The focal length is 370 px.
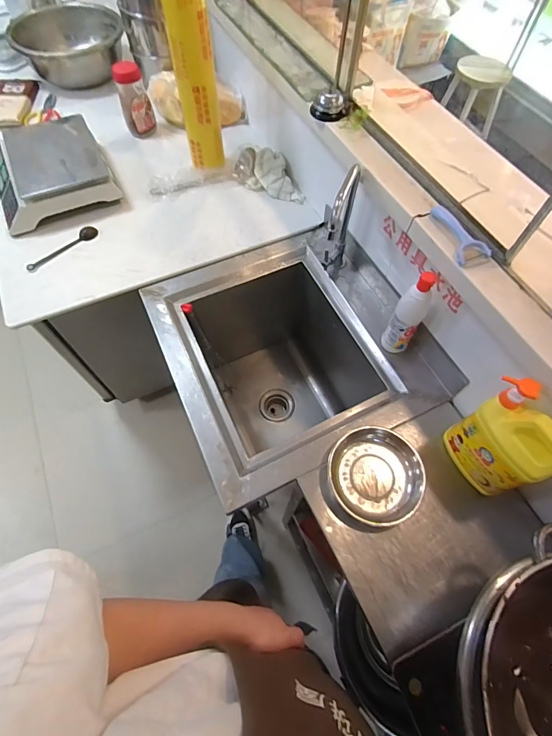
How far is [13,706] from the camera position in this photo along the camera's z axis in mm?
180

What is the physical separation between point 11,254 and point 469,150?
1.42m

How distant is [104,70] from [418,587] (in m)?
1.80

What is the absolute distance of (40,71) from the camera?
1.26 metres

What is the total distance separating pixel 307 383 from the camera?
1.25 meters

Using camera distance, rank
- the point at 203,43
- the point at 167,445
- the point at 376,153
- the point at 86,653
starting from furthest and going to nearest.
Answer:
the point at 167,445, the point at 203,43, the point at 376,153, the point at 86,653

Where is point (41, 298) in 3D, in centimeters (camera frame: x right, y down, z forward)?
(-58.1, -17.3, 92.3)

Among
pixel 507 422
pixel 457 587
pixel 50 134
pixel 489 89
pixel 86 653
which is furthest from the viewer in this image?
pixel 489 89

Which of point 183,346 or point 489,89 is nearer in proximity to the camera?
point 183,346

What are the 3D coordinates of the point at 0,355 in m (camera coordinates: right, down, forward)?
(-1.184, -0.054, 1.602)

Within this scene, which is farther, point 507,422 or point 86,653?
point 507,422

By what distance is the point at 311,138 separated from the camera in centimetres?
93.3

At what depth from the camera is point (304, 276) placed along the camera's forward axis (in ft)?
3.56

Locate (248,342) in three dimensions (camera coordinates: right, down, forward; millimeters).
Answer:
(-95, -87, 1281)

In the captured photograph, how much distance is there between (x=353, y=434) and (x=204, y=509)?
938 mm

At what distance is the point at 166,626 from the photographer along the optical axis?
1.309 ft

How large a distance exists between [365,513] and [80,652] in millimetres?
553

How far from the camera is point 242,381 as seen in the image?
128.0 centimetres

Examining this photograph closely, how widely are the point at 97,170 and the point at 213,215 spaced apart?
0.35m

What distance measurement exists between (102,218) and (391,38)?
1.95m

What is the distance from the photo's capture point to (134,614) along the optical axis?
0.39 meters

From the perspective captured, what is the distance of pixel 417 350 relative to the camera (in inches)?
33.51

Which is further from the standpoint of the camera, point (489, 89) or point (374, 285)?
point (489, 89)
